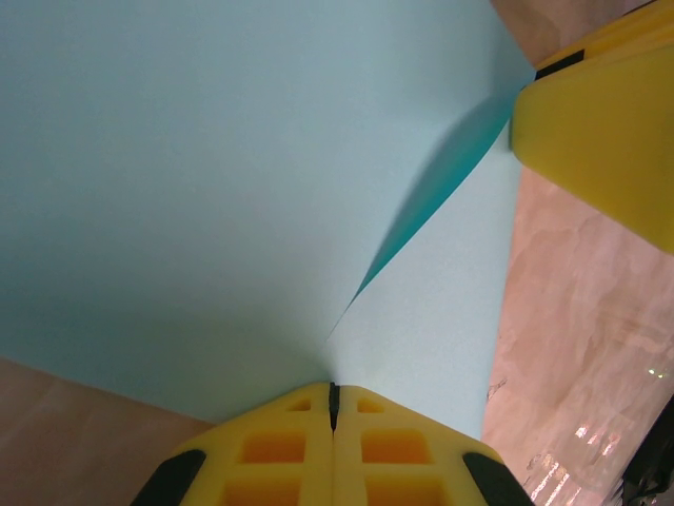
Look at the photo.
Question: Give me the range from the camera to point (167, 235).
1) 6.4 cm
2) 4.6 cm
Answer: 1

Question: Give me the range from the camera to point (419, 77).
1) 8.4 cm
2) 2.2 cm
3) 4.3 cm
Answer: 1

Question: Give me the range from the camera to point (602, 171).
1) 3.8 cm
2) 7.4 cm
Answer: 2

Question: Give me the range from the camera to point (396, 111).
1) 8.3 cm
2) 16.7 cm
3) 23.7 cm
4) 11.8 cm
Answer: 1

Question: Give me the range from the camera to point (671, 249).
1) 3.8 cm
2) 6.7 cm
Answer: 2

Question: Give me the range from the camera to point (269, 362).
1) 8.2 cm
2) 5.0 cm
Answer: 1

